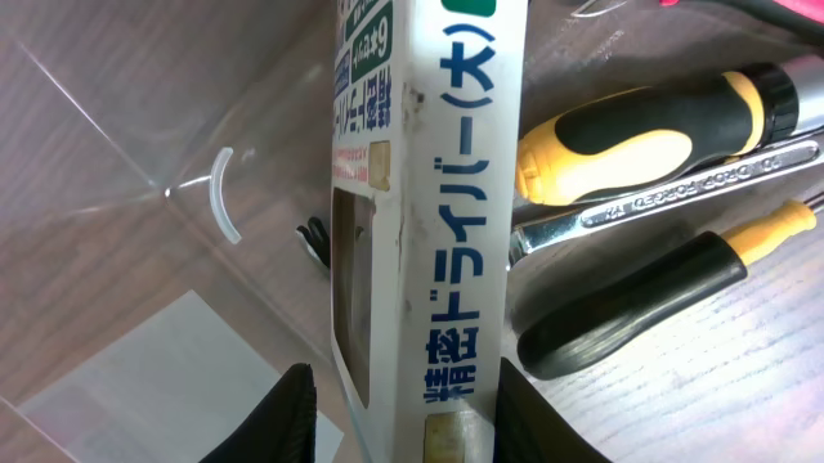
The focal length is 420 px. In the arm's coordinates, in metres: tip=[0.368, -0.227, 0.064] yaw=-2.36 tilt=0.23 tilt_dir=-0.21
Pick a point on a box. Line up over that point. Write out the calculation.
Box: at (428, 53)
Spot straight below the gripper: (410, 379)
Offset right in the image ≈ 0.004 m
Offset up in the image ≈ 0.066 m
Image right, in the arm's axes = (cos(yaw), sin(yaw)) = (cos(-2.36), sin(-2.36)) = (-0.710, -0.704)
Image up, in the arm's axes = (-sin(yaw), cos(yaw)) = (0.704, -0.710)
Move = offset right × image right + offset up × image up = 0.004 × (-0.710, -0.704) + 0.066 × (0.704, -0.710) = (0.044, -0.050) m
New position = tip + move = (0.368, -0.227) + (0.044, -0.050) = (0.412, -0.277) m
Length of the move = √(0.044² + (-0.050)²) = 0.067 m
Lined up to begin with (within 0.02 m)? 0.067 ≥ 0.02, so no
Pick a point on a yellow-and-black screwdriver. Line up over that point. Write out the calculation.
Yellow-and-black screwdriver: at (585, 329)
Spot straight below the gripper: (410, 379)
Offset right in the image ≈ 0.052 m
Offset up in the image ≈ -0.011 m (measured parallel to the ground, though from here the point appears above the landing spot)
Image right, in the arm's axes = (cos(yaw), sin(yaw)) = (cos(-2.36), sin(-2.36)) = (-0.710, -0.704)
Image up, in the arm's axes = (-sin(yaw), cos(yaw)) = (0.704, -0.710)
Move = offset right × image right + offset up × image up = 0.052 × (-0.710, -0.704) + (-0.011) × (0.704, -0.710) = (-0.045, -0.029) m
New position = tip + move = (0.368, -0.227) + (-0.045, -0.029) = (0.323, -0.256) m
Length of the move = √((-0.045)² + (-0.029)²) = 0.054 m
Lined up to begin with (within 0.02 m)? 0.054 ≥ 0.02, so no
